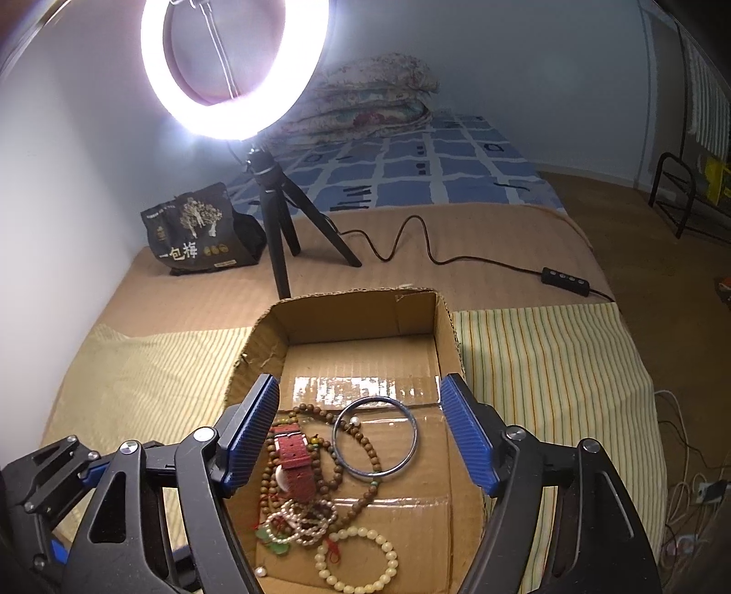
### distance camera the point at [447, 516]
Around 156 mm

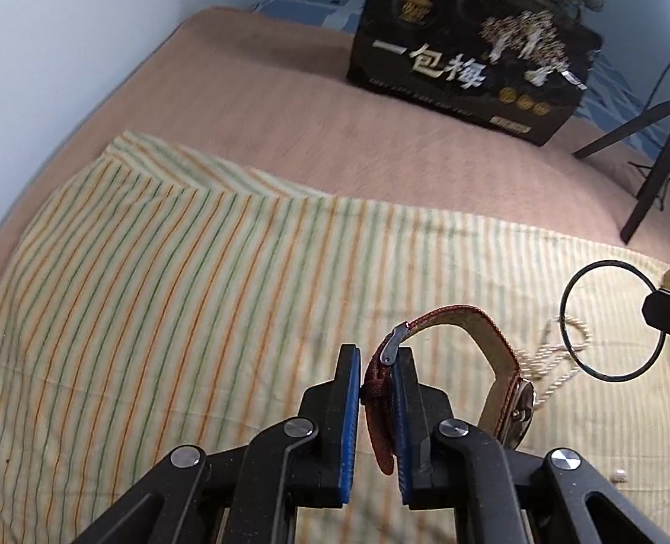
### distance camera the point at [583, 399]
Around 188 mm

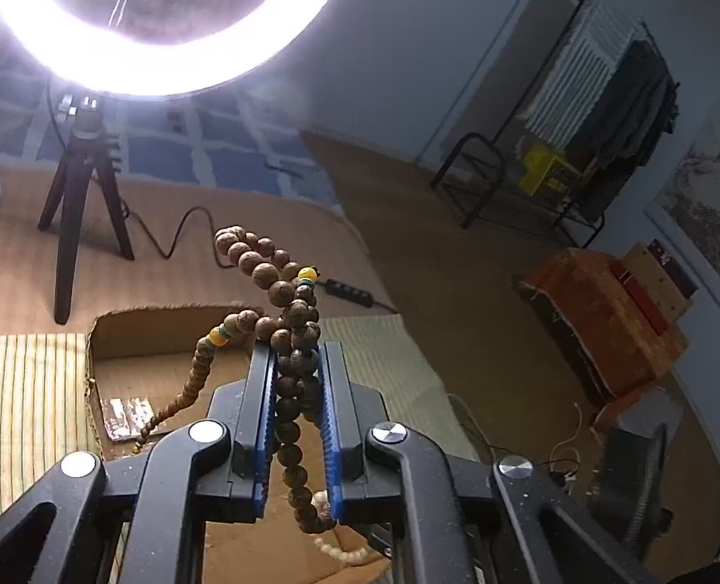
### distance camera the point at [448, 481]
Around 71 mm

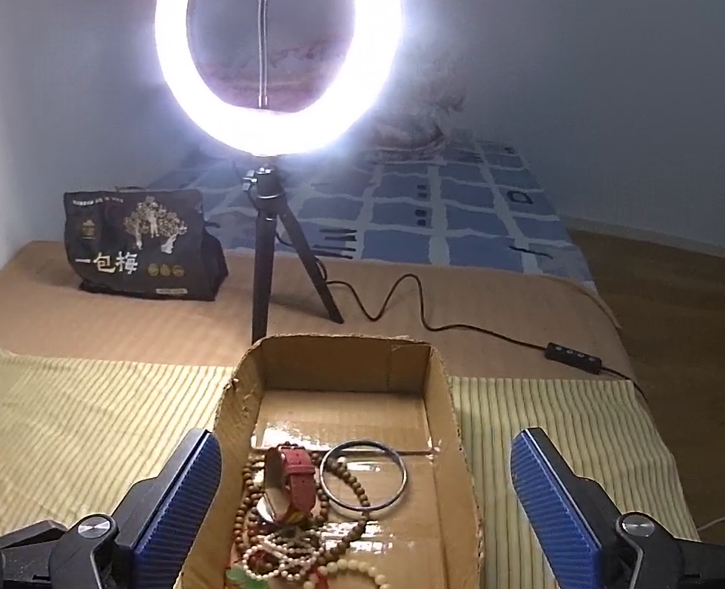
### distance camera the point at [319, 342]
Around 411 mm

